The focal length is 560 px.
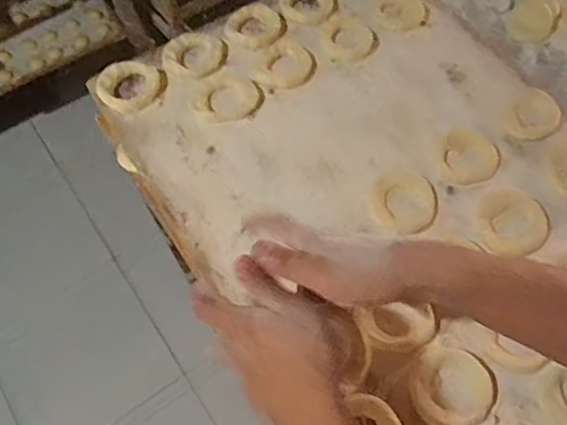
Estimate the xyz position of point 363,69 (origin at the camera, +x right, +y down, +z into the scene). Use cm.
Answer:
(9.2, -16.4, 64.8)

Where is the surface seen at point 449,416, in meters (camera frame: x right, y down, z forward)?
(0.138, 0.170, 0.460)

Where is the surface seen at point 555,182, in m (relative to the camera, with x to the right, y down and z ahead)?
(0.273, -0.030, 0.559)

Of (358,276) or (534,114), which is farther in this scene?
(534,114)

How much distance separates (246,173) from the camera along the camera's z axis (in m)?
0.588

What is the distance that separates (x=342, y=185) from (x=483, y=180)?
14.2cm

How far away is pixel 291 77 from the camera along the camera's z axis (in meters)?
0.638

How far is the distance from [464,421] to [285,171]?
0.292m

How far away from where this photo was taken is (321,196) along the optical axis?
0.572m

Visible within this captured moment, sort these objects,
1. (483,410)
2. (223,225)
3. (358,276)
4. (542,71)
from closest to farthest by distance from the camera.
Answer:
(358,276)
(483,410)
(223,225)
(542,71)

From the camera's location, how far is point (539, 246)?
0.530 metres

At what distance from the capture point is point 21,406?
1677 mm

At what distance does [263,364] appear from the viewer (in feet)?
1.285

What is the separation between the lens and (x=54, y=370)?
1.762 meters

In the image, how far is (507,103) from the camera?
616 millimetres

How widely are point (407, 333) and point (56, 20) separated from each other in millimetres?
1542

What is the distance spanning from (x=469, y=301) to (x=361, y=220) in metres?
0.197

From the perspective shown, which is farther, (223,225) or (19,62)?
(19,62)

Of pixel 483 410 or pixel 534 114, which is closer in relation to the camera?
pixel 483 410

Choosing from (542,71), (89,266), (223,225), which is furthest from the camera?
(89,266)

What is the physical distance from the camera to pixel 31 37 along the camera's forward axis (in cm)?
163.8

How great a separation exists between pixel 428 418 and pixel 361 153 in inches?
10.69

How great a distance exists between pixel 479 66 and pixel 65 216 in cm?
157.2
